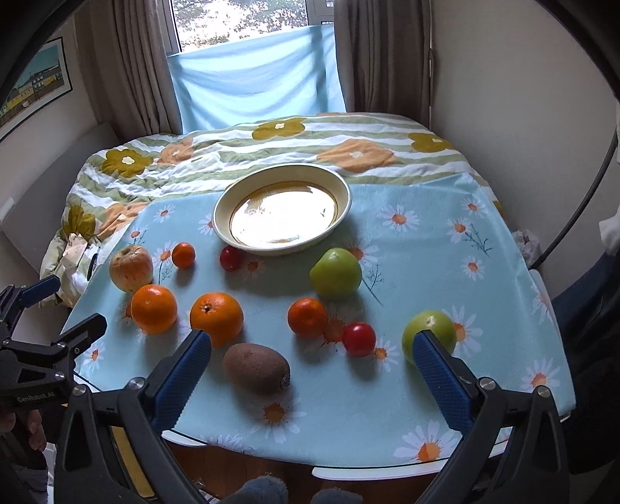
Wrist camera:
### Find how much deeper the cream round bowl at (282, 209) is than the surface at (478, 382) in this image. No need to be exact.
12 inches

### At what distance from the camera does the brown fuzzy kiwi at (256, 367) appear? No need to be exact.
7 inches

### How far does the camera sit from the surface at (111, 274)? No need to be exact.
10 inches

### Determine whether the surface at (116, 284) is located at a distance greater than 20 inches from the camera.
No

